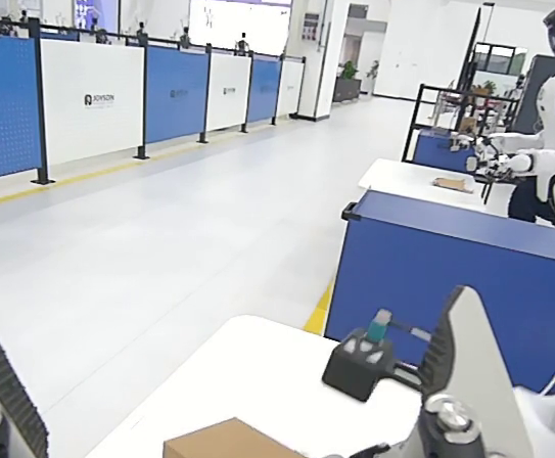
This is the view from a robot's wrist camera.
Query: Need the farther of the surface at x=424, y=139 and the surface at x=264, y=396 from the camera.
Result: The surface at x=424, y=139
Query: Estimate the camera's range to the surface at x=107, y=266. [meters]
Result: 2.58 m
Query: I want to know how far the surface at x=158, y=230 is from the camera. [meters]
Result: 3.19 m
